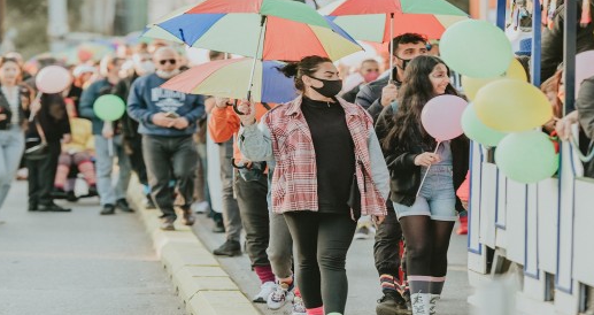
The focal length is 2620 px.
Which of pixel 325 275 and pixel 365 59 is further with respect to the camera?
pixel 365 59

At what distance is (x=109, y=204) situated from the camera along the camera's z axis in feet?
103

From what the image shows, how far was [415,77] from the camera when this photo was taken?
52.2 feet

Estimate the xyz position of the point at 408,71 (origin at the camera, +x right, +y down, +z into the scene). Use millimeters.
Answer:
(681, -523, 15984)

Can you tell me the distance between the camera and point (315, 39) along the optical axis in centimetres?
1623

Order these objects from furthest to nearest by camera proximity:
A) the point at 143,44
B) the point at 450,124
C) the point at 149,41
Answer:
1. the point at 149,41
2. the point at 143,44
3. the point at 450,124

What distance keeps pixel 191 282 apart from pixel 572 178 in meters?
7.36

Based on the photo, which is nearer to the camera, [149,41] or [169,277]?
[169,277]

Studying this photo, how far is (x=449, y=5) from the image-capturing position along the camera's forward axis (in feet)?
56.7

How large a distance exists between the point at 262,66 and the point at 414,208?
198 centimetres

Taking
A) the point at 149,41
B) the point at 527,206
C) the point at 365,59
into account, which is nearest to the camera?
the point at 527,206

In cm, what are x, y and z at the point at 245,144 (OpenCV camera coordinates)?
(-29, -7, 1450)

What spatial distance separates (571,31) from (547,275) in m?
1.17

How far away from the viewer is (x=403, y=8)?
16.8 metres

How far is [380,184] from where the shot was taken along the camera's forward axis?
1480cm

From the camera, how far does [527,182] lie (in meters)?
12.0

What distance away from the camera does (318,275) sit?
49.7 ft

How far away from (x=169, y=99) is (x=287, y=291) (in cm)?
885

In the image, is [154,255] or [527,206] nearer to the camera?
[527,206]

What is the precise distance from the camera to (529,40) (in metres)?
15.6

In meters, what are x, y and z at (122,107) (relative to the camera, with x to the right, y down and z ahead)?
(-2.04, -0.58, 30.51)

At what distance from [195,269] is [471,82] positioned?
21.2 feet

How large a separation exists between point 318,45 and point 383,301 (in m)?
1.84
